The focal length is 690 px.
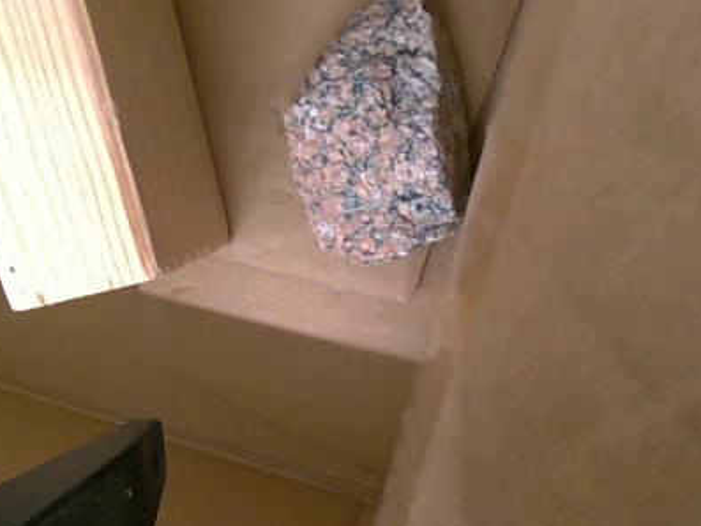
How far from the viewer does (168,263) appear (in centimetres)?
15.3

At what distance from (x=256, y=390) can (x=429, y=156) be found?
10.2cm

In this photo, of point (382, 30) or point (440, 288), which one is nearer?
point (382, 30)

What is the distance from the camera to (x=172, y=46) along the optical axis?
17.7cm

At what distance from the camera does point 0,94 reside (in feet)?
0.461

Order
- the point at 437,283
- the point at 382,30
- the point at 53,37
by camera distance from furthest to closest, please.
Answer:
1. the point at 437,283
2. the point at 382,30
3. the point at 53,37

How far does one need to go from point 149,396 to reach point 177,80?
108mm

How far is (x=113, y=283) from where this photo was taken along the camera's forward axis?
14.6 cm

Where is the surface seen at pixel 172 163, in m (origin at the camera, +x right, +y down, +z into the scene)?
(-0.043, -0.023, 0.165)

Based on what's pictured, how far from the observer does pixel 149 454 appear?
101 mm

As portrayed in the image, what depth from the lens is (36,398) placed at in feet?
0.776

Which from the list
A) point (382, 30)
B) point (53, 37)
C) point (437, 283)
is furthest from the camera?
point (437, 283)

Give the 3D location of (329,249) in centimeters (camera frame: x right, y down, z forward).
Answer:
(-0.6, -0.3, 18.0)

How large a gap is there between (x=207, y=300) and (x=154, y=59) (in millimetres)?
78

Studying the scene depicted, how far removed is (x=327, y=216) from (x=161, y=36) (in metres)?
0.059

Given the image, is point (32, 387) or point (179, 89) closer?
point (179, 89)

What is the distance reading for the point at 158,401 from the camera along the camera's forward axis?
229 millimetres

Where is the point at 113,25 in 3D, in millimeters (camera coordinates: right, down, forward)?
(-50, -50, 148)

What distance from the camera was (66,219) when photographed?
144 mm

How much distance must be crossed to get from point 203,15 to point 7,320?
0.124 metres

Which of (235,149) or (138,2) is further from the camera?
(235,149)

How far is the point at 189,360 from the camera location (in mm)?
222
